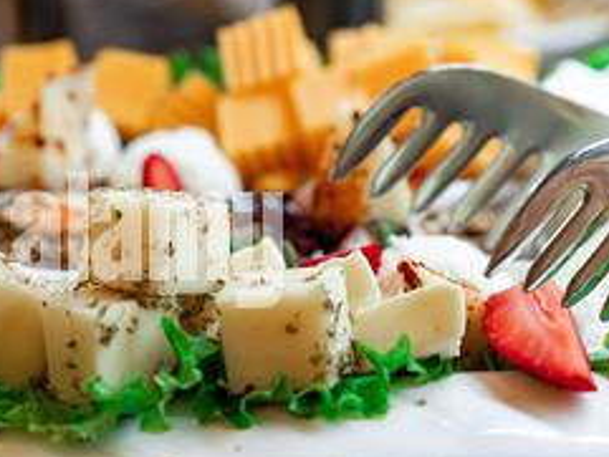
> What is the true length of the fork tine at x=536, y=215, not its size in pixels? Measure in cm. Digits only.
2.3
> More than 3.3cm wide: is that true of the orange cheddar cube at x=266, y=49? Write 1 for yes and 0 for no.
0
> Width of the yellow cheese cube at x=130, y=87 greater than 1cm? Write 1 for yes and 0 for no.
1
> What's the camera depth reading for the yellow cheese cube at x=130, y=87? Measure in cm. Digits only.
54.8
> Say which is more distant from the camera: the orange cheddar cube at x=266, y=49 or the fork tine at x=536, y=215.
orange cheddar cube
